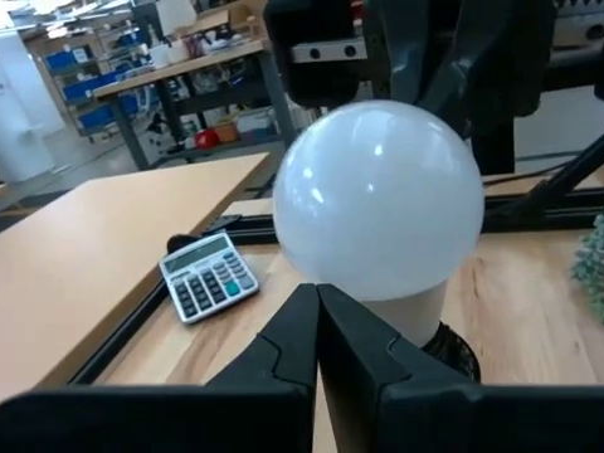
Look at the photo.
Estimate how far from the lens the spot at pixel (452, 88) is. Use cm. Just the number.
14.8
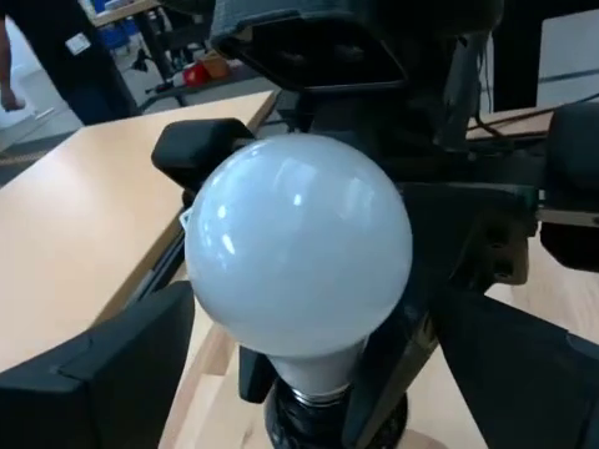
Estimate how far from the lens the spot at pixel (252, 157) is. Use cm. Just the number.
8.8
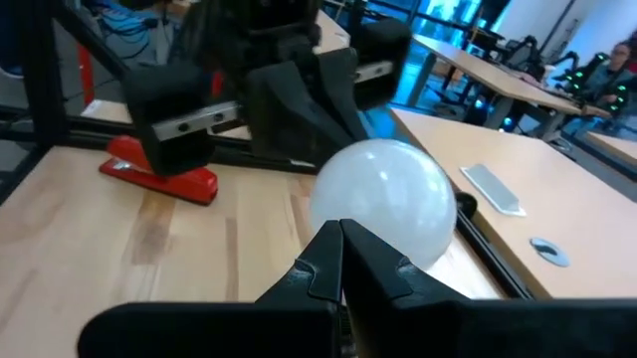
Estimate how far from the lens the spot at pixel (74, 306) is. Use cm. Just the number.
33.1
